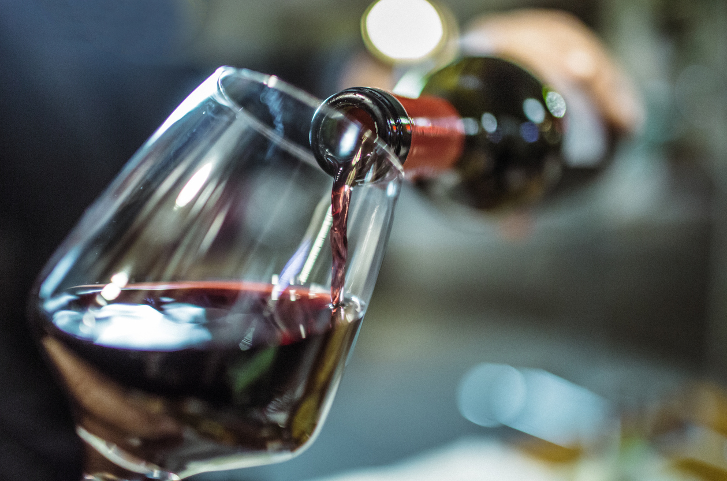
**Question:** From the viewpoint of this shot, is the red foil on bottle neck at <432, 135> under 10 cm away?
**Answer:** No

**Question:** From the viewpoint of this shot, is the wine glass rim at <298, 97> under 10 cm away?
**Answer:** No

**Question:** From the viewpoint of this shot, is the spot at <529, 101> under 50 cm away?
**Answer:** Yes

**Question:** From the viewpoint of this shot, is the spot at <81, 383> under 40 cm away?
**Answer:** Yes

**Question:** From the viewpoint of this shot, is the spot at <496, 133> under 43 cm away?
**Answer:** Yes

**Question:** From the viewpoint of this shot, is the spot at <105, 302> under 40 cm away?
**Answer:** Yes

